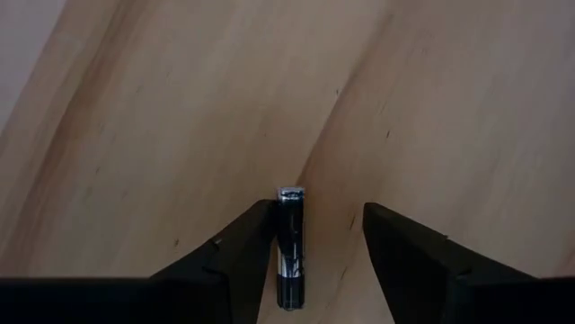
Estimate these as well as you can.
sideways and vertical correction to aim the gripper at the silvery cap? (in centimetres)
left 1.0 cm, then down 0.3 cm
